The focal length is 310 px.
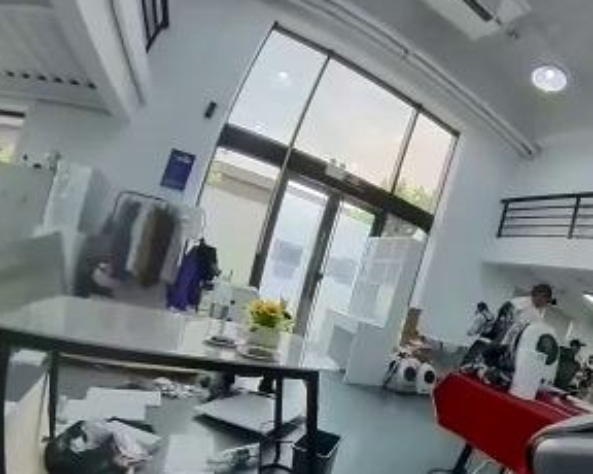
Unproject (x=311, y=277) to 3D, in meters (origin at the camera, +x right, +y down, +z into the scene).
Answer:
(0.215, 0.584, 4.788)

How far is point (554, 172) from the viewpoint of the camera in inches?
178.68

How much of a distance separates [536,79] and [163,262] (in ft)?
18.248

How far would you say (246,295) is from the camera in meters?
4.292

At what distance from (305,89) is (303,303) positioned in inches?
125.61

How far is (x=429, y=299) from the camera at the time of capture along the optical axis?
16.123ft

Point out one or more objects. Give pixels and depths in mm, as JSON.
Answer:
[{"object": "table", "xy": [149, 326], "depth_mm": 1194}]

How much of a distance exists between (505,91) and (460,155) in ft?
5.438

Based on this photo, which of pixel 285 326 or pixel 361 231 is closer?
pixel 285 326

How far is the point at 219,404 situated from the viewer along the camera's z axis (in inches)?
87.12

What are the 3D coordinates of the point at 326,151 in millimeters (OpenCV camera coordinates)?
(402, -1286, 4972)

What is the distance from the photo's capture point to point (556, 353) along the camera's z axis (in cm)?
122.2

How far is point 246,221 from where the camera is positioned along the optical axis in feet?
15.377

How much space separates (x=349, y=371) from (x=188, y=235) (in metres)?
2.471

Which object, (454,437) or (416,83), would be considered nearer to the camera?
(454,437)

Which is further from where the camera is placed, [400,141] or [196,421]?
[400,141]

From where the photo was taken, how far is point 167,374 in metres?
2.682

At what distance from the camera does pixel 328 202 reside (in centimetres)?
493.6
